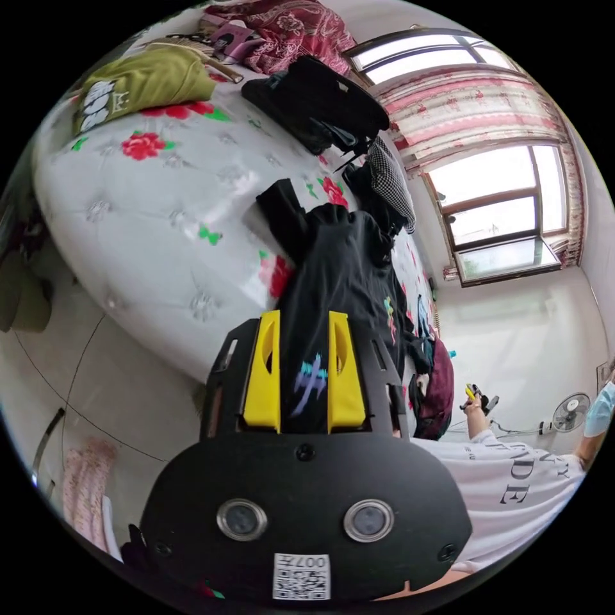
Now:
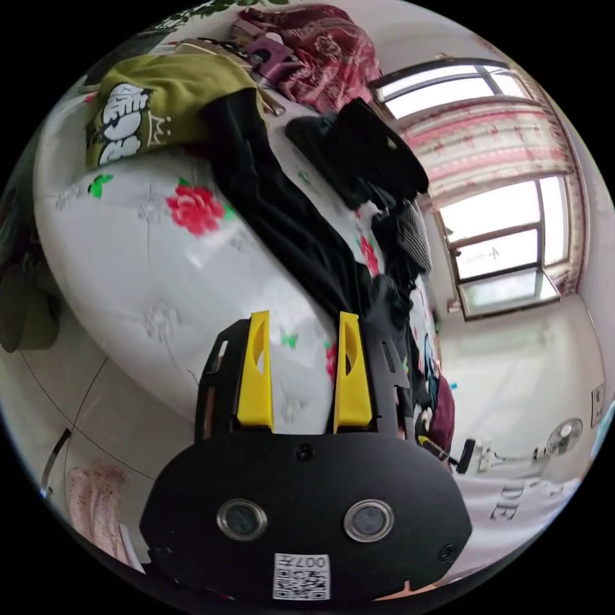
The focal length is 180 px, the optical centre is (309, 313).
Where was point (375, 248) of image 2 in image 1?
[344, 192]
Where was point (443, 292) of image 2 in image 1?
[438, 258]
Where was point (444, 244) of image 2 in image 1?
[436, 208]
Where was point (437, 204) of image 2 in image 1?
[425, 166]
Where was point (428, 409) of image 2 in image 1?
[425, 374]
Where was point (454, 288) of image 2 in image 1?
[450, 254]
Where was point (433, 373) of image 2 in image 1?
[428, 336]
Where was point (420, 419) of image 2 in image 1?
[415, 382]
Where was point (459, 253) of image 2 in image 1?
[453, 219]
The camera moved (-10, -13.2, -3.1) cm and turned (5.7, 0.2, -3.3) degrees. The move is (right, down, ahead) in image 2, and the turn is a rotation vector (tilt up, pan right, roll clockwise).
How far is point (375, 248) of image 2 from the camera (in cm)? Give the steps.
Match in image 1: (344, 192)
Lens distortion: too large to triangulate
Estimated depth ≈ 65.9 cm
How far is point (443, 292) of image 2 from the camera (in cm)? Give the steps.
Match in image 1: (438, 258)
Lens distortion: too large to triangulate
Estimated depth ≈ 199.4 cm
